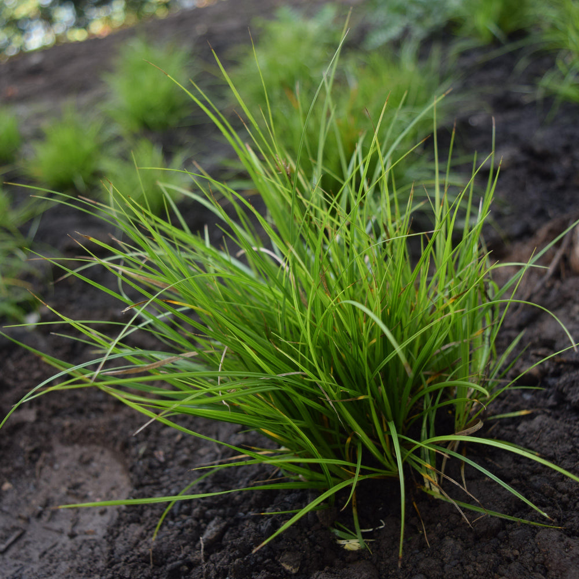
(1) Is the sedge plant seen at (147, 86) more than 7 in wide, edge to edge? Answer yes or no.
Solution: Yes.
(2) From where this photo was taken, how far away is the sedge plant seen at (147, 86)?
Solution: 1.727 m.
